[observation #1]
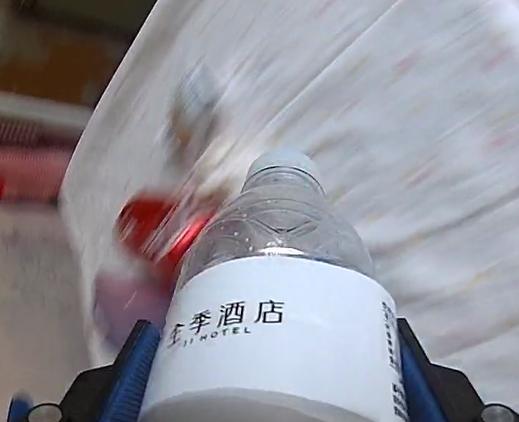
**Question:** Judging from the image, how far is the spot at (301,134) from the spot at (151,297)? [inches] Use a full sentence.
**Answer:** A string stretched from the spot at (301,134) to the spot at (151,297) would measure 6.4 inches.

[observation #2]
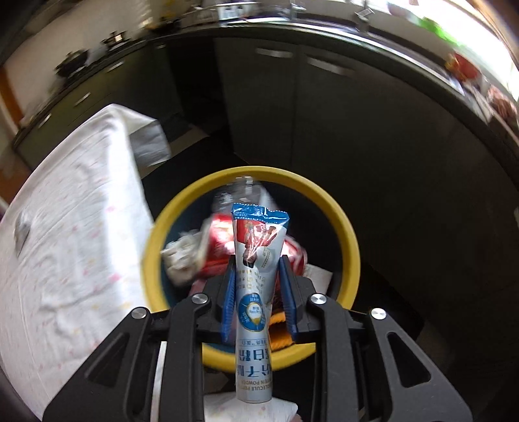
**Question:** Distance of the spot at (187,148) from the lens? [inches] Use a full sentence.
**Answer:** By my estimate, the spot at (187,148) is 48.9 inches from the camera.

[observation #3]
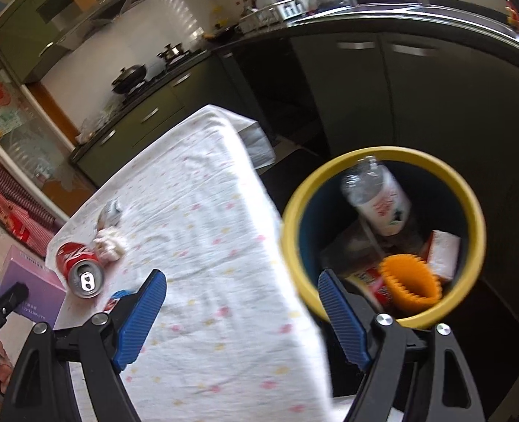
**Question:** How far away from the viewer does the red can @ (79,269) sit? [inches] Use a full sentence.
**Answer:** The distance from the camera to the red can @ (79,269) is 8.8 inches.

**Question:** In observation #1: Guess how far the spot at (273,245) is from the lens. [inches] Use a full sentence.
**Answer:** The z-distance from the camera to the spot at (273,245) is 4.5 inches.

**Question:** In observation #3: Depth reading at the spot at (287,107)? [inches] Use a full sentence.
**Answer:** The estimated depth of the spot at (287,107) from the camera is 43.9 inches.

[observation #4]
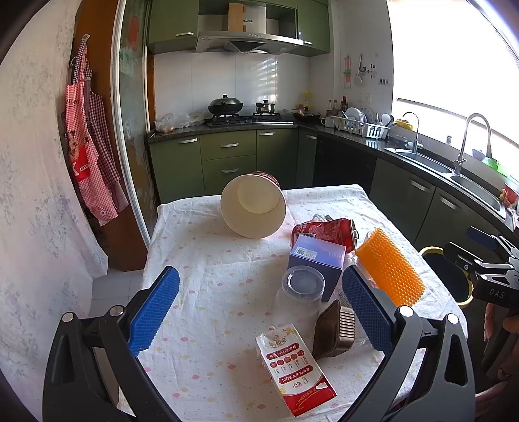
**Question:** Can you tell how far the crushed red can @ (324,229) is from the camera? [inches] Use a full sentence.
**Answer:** From the lens, the crushed red can @ (324,229) is about 12.7 inches away.

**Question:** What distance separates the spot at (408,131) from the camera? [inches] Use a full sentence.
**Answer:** In camera coordinates, the spot at (408,131) has a depth of 42.9 inches.

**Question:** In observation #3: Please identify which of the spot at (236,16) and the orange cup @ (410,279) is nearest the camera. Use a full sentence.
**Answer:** Comparing the spot at (236,16) and the orange cup @ (410,279), the smaller distance from the camera belongs to the orange cup @ (410,279).

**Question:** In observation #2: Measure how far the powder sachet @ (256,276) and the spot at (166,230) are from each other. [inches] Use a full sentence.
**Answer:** The Euclidean distance from the powder sachet @ (256,276) to the spot at (166,230) measures 6.3 inches.

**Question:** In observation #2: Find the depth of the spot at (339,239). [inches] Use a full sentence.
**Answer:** The photo places the spot at (339,239) at a depth of 8.0 inches.

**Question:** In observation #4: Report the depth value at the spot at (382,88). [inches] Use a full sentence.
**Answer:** The camera is separated from the spot at (382,88) by 46.5 inches.

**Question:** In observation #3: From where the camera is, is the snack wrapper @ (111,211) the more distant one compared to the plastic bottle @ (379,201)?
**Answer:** Yes

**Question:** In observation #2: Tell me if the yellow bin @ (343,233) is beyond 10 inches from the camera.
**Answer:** No

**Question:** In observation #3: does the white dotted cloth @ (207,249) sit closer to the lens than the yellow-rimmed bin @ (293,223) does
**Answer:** Yes

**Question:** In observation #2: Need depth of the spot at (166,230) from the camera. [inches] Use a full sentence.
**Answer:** The distance between the lens and the spot at (166,230) is 8.7 inches.

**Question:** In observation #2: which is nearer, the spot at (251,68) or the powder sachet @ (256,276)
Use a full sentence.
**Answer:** Of the spot at (251,68) and the powder sachet @ (256,276), the shallower in depth is the powder sachet @ (256,276).

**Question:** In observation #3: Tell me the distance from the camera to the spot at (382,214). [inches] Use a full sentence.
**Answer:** From where the picture was taken, the spot at (382,214) is about 10.0 inches away.

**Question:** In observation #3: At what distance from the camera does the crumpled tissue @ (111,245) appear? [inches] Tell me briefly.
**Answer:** The crumpled tissue @ (111,245) is at a depth of 10.5 inches.

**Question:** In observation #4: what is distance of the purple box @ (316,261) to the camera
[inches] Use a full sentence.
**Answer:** In camera coordinates, the purple box @ (316,261) has a depth of 10.1 inches.

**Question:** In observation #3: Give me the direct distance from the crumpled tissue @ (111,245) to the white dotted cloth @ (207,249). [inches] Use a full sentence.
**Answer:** A string stretched from the crumpled tissue @ (111,245) to the white dotted cloth @ (207,249) would measure 6.3 inches.

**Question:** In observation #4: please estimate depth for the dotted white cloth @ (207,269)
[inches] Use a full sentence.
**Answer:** The estimated depth of the dotted white cloth @ (207,269) from the camera is 13.5 inches.

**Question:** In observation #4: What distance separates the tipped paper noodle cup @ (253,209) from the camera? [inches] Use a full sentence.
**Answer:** In camera coordinates, the tipped paper noodle cup @ (253,209) has a depth of 15.5 inches.

